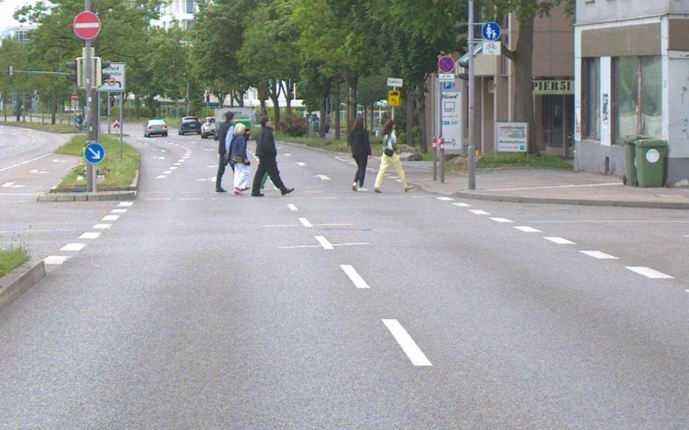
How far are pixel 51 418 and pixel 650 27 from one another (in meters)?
38.2

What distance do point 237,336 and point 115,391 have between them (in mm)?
3017

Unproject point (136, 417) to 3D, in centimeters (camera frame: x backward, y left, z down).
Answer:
(-1084, 108, 105)

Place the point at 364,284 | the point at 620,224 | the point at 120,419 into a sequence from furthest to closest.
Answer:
the point at 620,224, the point at 364,284, the point at 120,419

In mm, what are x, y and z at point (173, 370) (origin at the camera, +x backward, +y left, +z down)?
(-12739, 1046, 946)

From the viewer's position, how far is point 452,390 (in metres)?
12.1

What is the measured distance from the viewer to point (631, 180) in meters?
47.0

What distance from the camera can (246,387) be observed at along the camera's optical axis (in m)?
12.1

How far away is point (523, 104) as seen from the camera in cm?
7852

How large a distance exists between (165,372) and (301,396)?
126cm

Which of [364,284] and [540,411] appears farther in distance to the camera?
[364,284]

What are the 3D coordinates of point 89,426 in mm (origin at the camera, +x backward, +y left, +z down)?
(-10527, 1285, 1063)

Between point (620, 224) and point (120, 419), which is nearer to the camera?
point (120, 419)

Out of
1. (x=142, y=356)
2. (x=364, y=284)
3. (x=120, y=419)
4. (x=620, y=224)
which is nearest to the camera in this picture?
(x=120, y=419)

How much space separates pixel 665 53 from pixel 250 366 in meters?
34.3

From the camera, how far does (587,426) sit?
10.7 metres

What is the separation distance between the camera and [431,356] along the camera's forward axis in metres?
13.8

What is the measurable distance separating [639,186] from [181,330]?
2981 cm

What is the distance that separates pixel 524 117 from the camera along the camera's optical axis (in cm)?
7851

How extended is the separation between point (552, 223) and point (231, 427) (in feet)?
71.9

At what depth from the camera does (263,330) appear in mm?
15352

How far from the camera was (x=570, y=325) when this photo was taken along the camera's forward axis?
1609cm

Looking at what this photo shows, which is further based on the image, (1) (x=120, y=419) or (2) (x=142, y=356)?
(2) (x=142, y=356)
